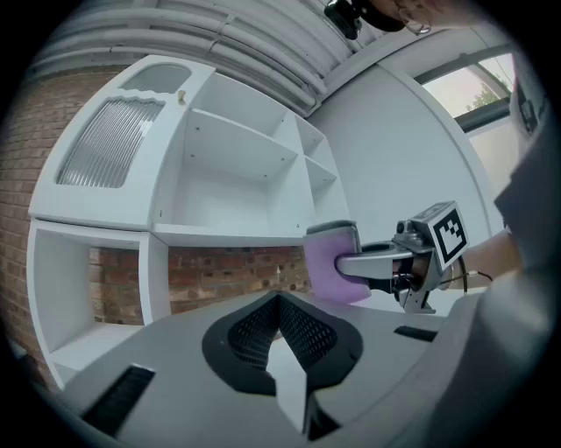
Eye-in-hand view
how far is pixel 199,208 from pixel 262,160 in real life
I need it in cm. Around 31 centimeters, point to point.
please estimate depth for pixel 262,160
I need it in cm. Roughly 50 centimeters from the viewpoint.
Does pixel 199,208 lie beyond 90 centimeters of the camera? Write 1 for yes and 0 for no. 0
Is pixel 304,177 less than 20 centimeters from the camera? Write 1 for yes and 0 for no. 0
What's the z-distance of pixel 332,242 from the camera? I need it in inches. I'd estimate 7 inches.
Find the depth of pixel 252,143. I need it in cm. It's about 41 centimeters away.
